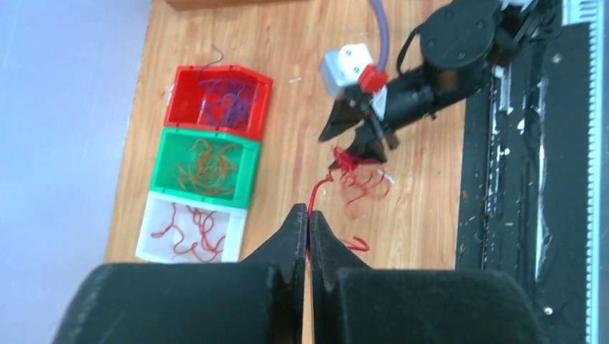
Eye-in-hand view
In this image, the depth of the spot at pixel 570,272 is roughly 16 inches.
In the real scene, the spot at pixel 570,272 and the spot at pixel 64,161 are separated by 34 inches, point to point.
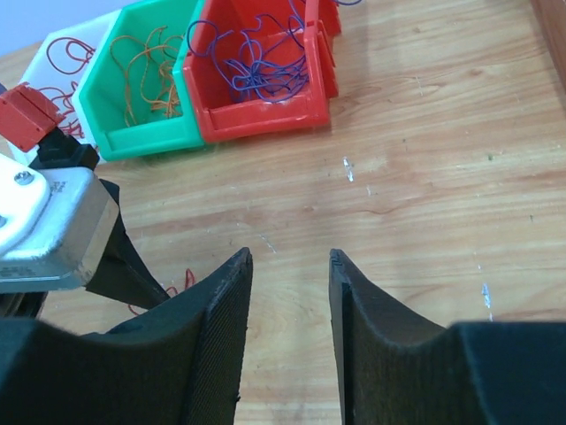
In this image, the depth of the spot at pixel 276,238 is roughly 12 inches.
In the real scene, the spot at pixel 554,105 and the spot at pixel 453,217 are separated by 5 inches, point to point.
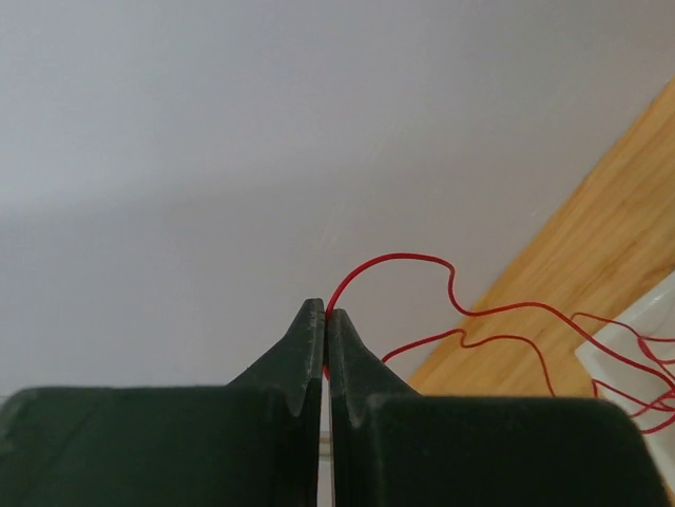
In this image, the depth of the spot at pixel 256,319 is roughly 20 inches.
In the real scene, the spot at pixel 571,363 and the spot at pixel 488,147 are separated by 9 inches, point to point.
